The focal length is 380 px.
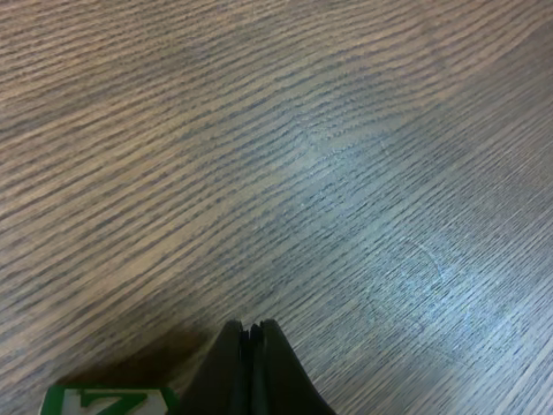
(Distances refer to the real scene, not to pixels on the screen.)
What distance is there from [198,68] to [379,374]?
116 millimetres

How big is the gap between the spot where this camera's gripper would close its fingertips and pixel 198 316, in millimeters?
18

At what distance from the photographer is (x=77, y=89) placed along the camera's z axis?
0.309ft

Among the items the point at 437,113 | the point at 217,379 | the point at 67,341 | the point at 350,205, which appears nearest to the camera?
the point at 217,379

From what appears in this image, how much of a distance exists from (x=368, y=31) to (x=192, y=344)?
0.123 m

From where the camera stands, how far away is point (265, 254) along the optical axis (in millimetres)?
114

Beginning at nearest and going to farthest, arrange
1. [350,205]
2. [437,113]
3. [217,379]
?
[217,379] → [350,205] → [437,113]

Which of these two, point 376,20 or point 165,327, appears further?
point 376,20

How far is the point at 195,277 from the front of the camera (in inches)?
4.10

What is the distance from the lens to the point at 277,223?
11.7cm

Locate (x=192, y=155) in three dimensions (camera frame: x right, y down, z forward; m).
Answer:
(-0.024, -0.015, 0.107)

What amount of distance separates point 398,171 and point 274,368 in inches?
3.75

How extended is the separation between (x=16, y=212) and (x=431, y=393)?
147 mm

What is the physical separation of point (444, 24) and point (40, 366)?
18.4 centimetres

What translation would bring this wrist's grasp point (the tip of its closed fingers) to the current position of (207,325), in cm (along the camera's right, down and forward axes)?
(-1.3, 0.0, 1.0)

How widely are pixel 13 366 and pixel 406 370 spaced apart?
0.397 ft

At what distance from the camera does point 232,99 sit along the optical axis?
113 mm

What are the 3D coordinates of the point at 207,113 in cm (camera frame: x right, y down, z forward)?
(-2.0, -2.8, 10.9)

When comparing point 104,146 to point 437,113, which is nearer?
point 104,146

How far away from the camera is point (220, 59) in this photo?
4.42 inches

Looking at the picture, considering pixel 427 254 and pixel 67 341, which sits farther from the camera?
pixel 427 254

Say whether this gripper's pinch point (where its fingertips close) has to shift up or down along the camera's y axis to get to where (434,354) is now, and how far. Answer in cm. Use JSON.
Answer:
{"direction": "down", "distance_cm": 2.1}

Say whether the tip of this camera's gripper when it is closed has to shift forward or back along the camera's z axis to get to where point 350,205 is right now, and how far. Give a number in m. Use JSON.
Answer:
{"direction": "forward", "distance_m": 0.035}

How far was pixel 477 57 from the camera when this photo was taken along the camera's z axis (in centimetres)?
16.5

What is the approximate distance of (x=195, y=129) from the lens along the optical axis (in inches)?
4.23

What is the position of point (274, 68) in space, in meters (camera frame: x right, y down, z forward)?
(-0.001, -0.045, 0.121)

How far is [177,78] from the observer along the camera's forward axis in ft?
0.348
